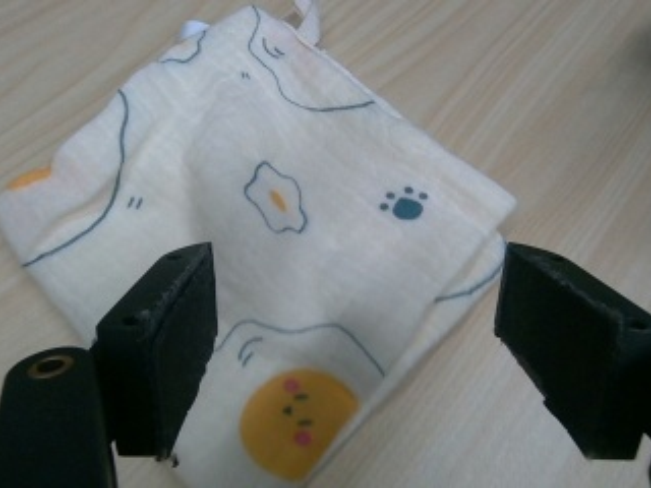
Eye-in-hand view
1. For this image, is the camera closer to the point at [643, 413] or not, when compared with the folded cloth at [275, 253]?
yes
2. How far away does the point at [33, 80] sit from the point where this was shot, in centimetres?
19.5 centimetres
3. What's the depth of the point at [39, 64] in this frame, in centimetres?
20.0 centimetres
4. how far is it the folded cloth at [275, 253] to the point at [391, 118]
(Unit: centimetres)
7.3 centimetres
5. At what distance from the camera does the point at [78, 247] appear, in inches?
5.8 inches
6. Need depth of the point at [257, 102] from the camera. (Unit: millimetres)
177 millimetres
